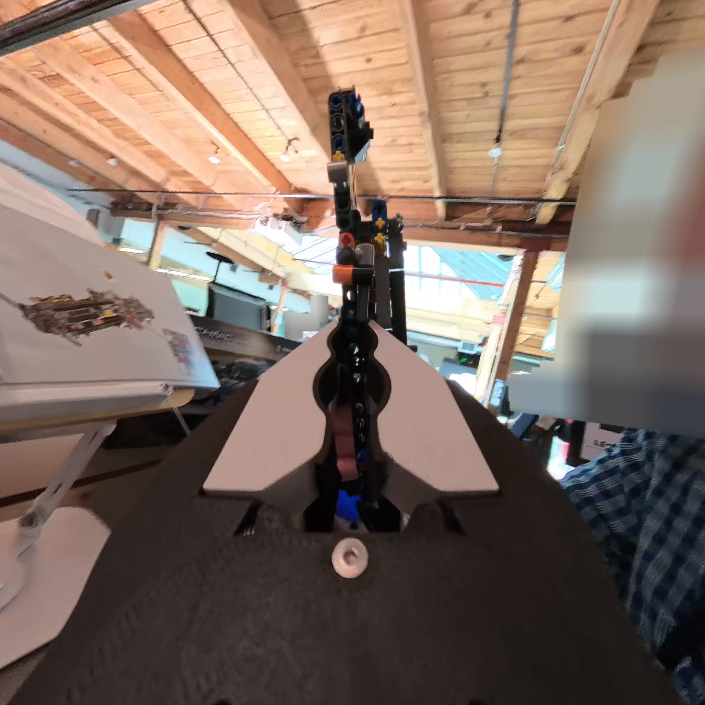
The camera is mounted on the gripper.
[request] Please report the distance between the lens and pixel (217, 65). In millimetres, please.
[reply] 2920 mm.
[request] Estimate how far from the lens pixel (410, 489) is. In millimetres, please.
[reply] 67 mm.
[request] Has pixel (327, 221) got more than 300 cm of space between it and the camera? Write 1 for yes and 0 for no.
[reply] 1
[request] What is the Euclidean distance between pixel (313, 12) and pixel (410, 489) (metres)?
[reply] 3.400 m.
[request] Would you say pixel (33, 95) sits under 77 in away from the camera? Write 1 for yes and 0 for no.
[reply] 0
